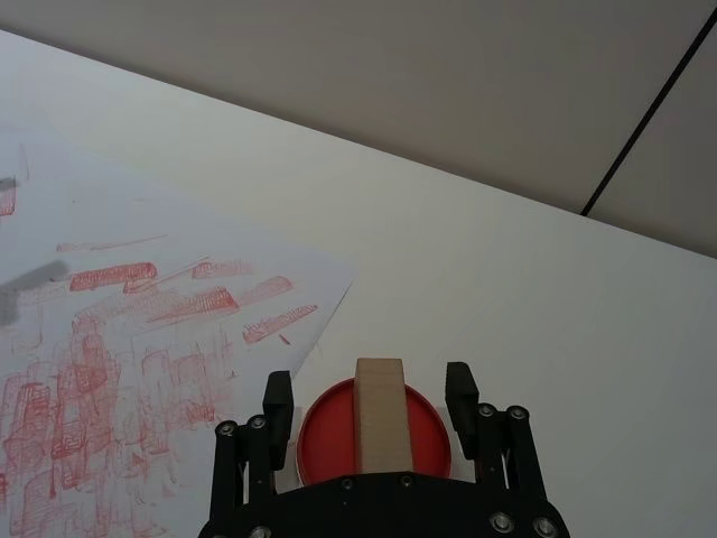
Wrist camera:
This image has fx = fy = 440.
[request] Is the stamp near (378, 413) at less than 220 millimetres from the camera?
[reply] Yes.
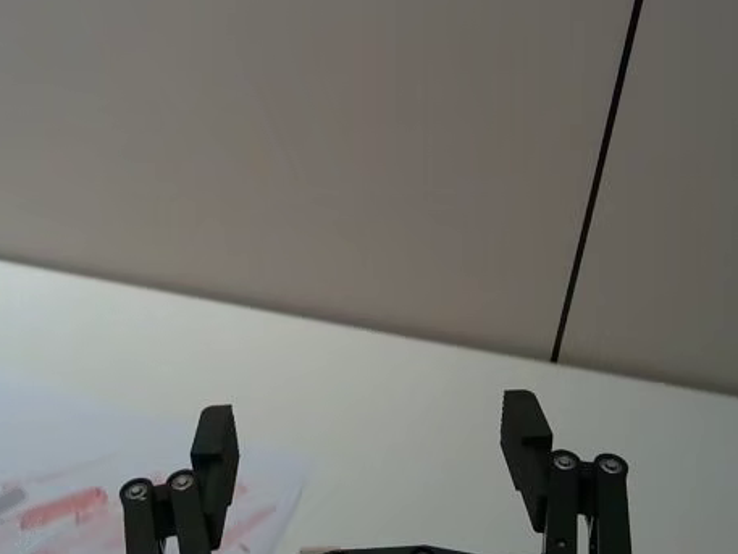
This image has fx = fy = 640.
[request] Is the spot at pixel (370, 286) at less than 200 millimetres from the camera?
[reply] No.
